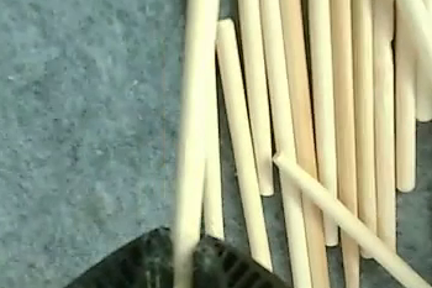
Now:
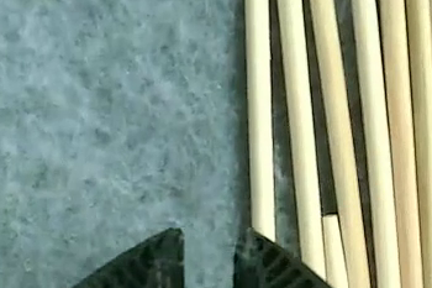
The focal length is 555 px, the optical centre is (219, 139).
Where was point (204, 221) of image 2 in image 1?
out of view
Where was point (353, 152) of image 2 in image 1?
out of view
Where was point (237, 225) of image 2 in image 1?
out of view
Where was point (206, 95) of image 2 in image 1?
out of view
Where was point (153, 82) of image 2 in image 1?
out of view
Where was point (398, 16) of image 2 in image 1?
out of view
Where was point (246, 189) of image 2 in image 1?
out of view
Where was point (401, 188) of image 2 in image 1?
out of view
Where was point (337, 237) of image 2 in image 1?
out of view
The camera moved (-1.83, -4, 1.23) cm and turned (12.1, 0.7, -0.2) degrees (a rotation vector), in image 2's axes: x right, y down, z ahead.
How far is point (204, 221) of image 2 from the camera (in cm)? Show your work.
Match in image 1: out of view, so can't triangulate
Depth by eye ≈ 14.2 cm
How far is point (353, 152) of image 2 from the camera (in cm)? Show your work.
Match in image 1: out of view, so can't triangulate
Depth by eye ≈ 14.3 cm
